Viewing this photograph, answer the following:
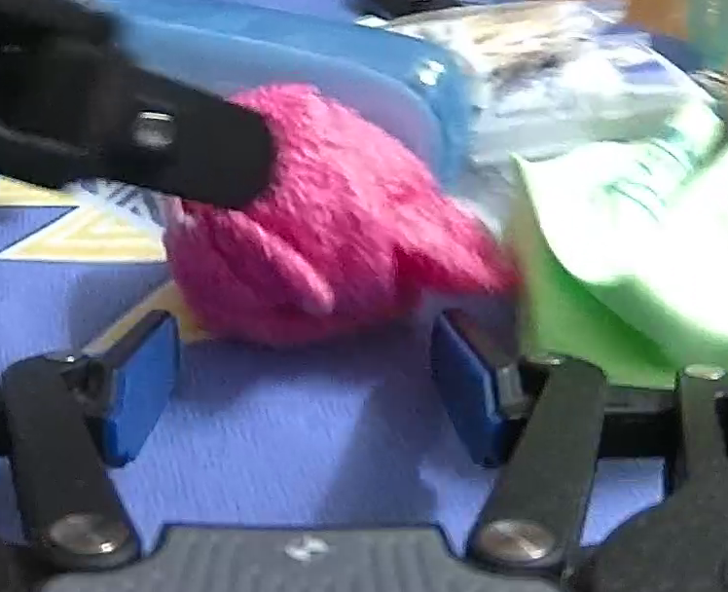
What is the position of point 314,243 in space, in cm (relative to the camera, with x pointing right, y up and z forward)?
(-1.0, 1.1, 15.2)

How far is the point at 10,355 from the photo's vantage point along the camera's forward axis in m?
0.16

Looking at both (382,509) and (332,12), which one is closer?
(382,509)

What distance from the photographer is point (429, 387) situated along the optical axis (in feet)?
0.55

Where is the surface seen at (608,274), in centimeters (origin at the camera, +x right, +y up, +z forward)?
(5.3, 0.3, 15.1)

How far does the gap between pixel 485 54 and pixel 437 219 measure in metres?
0.08

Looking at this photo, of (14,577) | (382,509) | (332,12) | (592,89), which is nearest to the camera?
(14,577)

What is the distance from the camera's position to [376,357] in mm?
173

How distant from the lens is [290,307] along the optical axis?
0.16 m

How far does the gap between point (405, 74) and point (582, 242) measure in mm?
67

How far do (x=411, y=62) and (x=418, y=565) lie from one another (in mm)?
157

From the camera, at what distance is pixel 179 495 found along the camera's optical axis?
14.0cm

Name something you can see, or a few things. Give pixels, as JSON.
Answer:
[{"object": "green sock", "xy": [642, 250]}]

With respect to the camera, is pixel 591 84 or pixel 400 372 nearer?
pixel 400 372

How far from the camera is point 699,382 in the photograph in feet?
0.30

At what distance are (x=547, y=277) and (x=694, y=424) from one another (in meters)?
0.08

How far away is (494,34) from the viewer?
220 millimetres

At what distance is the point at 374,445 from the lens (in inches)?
6.06
